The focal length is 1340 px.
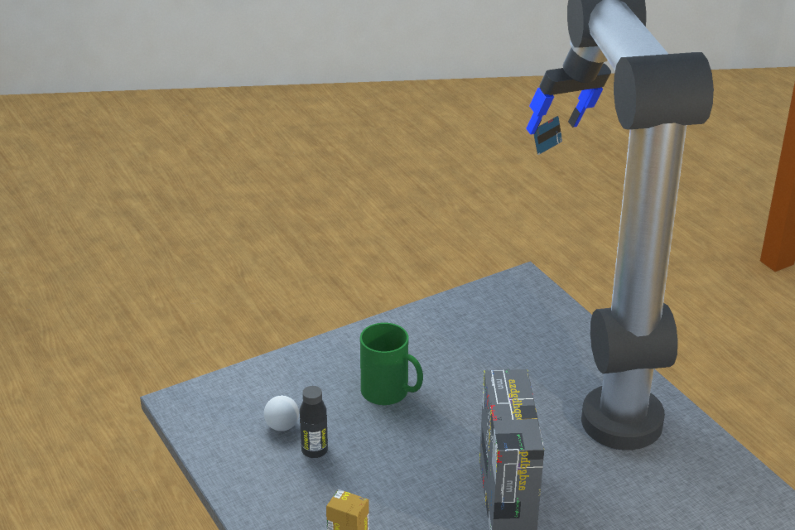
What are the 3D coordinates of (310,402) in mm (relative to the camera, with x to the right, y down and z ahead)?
(-133, 212, 2056)

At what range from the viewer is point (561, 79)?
2.332 metres

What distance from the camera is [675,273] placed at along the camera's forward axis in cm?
369.3

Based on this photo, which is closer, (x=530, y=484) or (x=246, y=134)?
(x=530, y=484)

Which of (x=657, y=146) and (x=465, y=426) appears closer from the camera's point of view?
(x=657, y=146)

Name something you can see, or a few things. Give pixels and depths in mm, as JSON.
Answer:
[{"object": "mug", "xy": [386, 364], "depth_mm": 2168}, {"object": "bottle", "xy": [313, 423], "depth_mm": 2072}]

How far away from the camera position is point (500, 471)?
6.174 feet

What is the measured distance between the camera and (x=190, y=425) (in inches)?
85.67

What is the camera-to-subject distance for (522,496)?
6.274 ft

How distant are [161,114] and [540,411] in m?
2.546

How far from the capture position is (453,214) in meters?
3.935

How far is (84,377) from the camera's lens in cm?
332.1

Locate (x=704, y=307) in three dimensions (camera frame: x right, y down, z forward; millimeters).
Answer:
(817, 114, 3566)

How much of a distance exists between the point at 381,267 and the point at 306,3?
1.162 metres

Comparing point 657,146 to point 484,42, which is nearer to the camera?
point 657,146

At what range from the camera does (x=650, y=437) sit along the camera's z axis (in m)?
2.126

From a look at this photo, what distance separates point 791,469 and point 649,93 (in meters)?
1.555

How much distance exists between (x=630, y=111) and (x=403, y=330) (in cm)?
58.3
